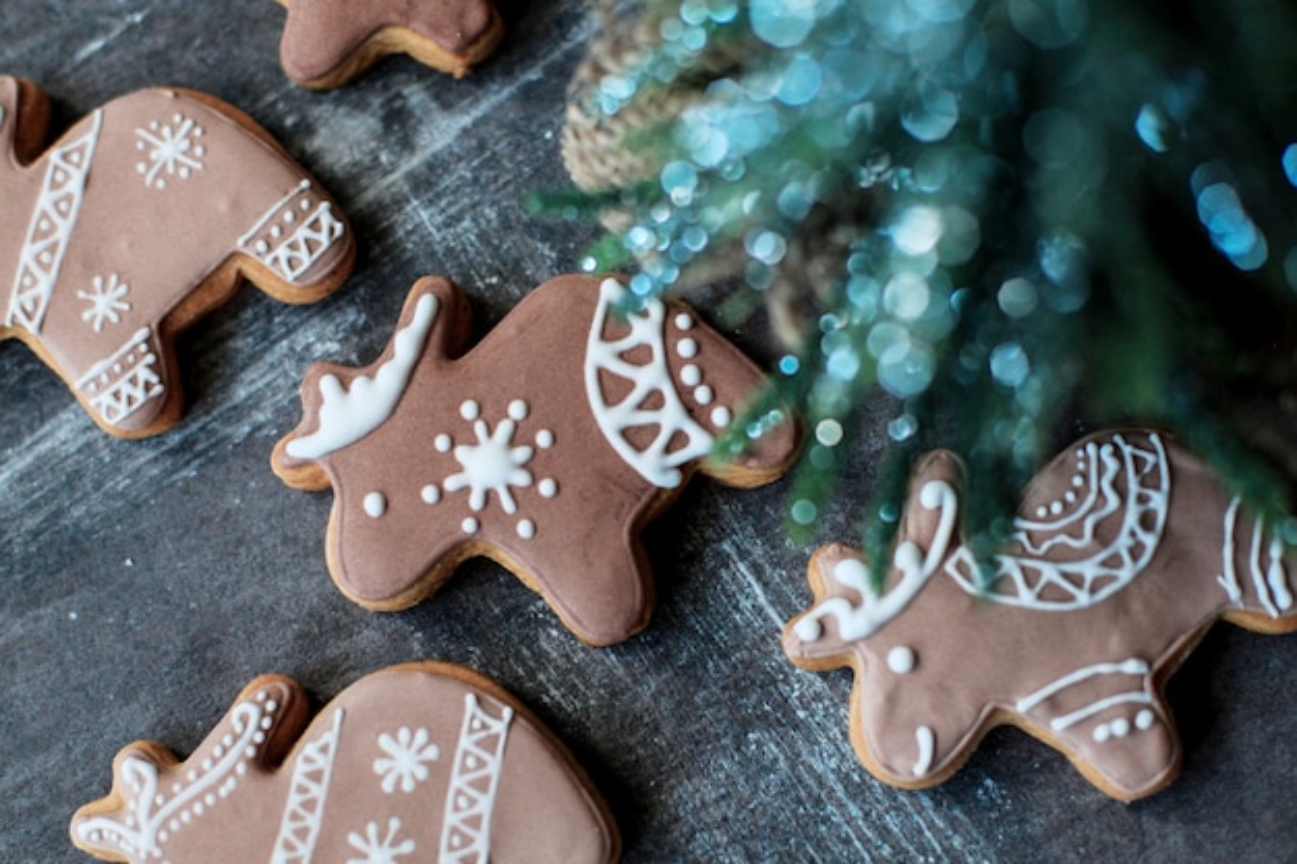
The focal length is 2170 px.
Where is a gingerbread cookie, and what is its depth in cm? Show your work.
Position in the image: (523, 446)
Endpoints: (291, 483), (788, 425)
Size in the image = √((788 − 291)² + (483 − 425)²) = 500 px
Physical size ≈ 9.0 cm
Distance from the camera = focal length × physical size / size in the image = 2170 × 9.0 / 500 = 39.1 cm
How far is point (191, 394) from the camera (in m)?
0.41
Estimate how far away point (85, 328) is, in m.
0.40
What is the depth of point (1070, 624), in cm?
37.4
